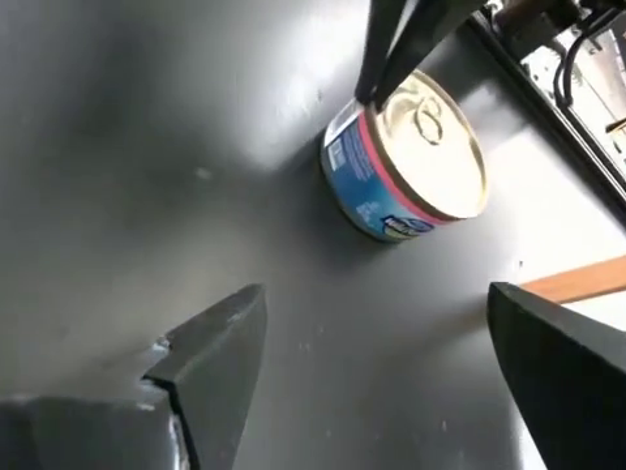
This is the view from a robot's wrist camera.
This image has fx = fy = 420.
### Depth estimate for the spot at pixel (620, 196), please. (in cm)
52.4 cm.

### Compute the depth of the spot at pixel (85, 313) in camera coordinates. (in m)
0.129 m.

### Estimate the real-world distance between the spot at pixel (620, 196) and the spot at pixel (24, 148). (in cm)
62.1 cm.

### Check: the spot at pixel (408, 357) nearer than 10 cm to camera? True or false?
False.

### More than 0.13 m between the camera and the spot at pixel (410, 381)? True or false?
True.

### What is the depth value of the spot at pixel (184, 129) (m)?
0.175 m.

